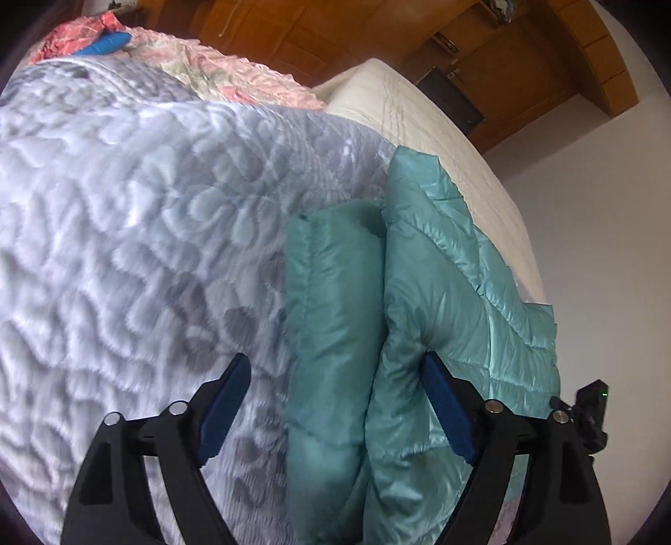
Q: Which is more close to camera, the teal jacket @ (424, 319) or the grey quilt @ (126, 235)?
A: The grey quilt.
